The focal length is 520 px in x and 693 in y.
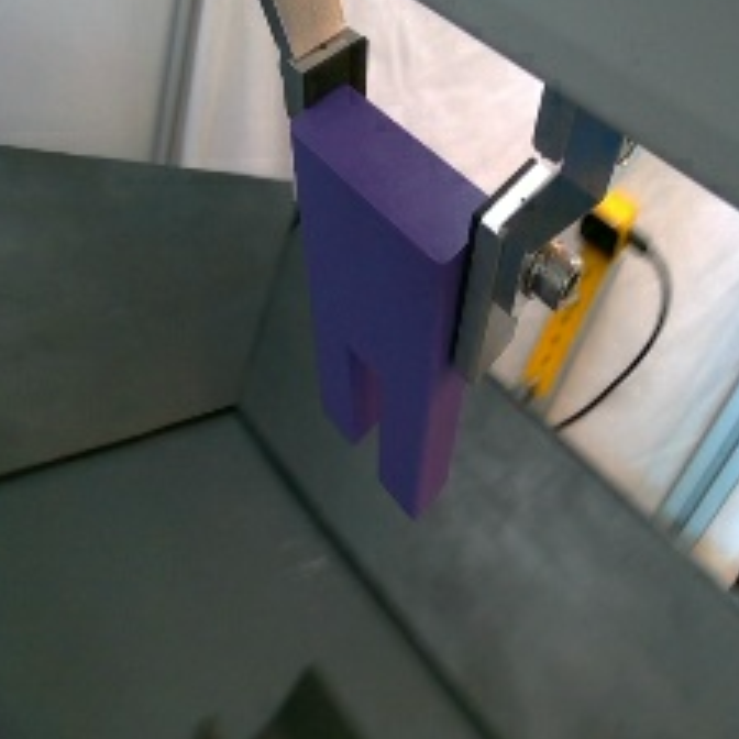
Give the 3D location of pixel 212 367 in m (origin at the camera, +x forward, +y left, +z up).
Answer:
(0.572, 0.174, 0.001)

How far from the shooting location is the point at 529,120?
58.7cm

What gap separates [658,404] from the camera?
54.0 centimetres

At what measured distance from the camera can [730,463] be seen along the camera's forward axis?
473 mm

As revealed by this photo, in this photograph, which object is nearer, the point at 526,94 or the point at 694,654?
the point at 694,654

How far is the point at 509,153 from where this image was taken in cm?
59.9

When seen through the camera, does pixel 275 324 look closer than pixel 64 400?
No

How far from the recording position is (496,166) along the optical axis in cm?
60.7

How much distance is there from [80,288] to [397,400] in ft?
1.40

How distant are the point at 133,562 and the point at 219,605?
2.91 inches

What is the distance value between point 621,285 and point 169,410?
0.49 m

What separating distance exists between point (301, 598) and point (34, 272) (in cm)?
31.5

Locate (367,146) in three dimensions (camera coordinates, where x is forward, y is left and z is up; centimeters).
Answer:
(12.3, 0.0, 4.0)

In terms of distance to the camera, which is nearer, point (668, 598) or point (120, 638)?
point (120, 638)

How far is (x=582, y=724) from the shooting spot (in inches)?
16.55

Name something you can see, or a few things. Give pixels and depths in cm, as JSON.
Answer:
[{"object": "purple block", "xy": [384, 295], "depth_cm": 12.7}]

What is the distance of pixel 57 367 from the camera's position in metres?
0.45

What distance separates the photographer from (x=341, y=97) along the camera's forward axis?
13.2cm
